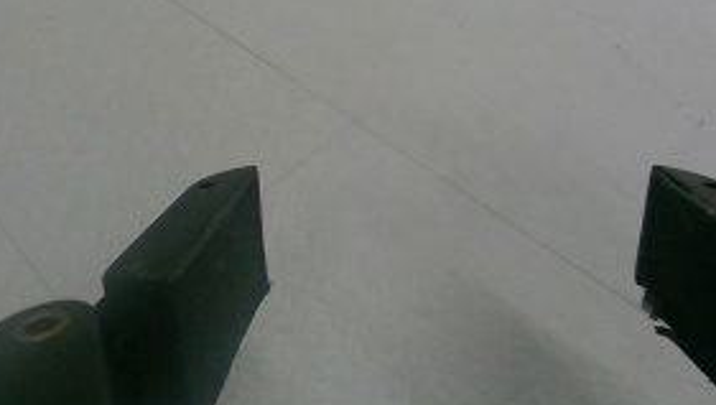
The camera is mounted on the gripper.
Prompt: Estimate the distance from the camera to the spot at [701, 194]. No need to be exact. Reply in plain English.
Response: The spot at [701, 194] lies at roughly 8 centimeters from the camera.

Prompt: Checking: how far is the spot at [707, 182] from the spot at [533, 281]? No need to be exact. Reply in plain English.
Response: The straight-line distance between the spot at [707, 182] and the spot at [533, 281] is 6 centimeters.

Prompt: Estimate the distance that separates the spot at [538, 174] and the spot at [523, 273]. No need to be exact. Reply in plain English.
Response: The Euclidean distance from the spot at [538, 174] to the spot at [523, 273] measures 3 centimeters.

Prompt: Is the spot at [1, 82] located more distant from the camera compared to the spot at [533, 281]?
Response: Yes

Prompt: the spot at [332, 131] further from lens than the spot at [523, 273]
Response: Yes

Prompt: Please give distance of the spot at [1, 82] from the spot at [701, 194]. No need to be exact. Reply in plain English.
Response: A straight line from the spot at [1, 82] to the spot at [701, 194] would be 21 centimeters long.

Prompt: how far away is the spot at [707, 182] from the camera in this shot
No need to be exact. Reply in plain English.
Response: Relative to the camera, the spot at [707, 182] sits at a depth of 9 centimeters.

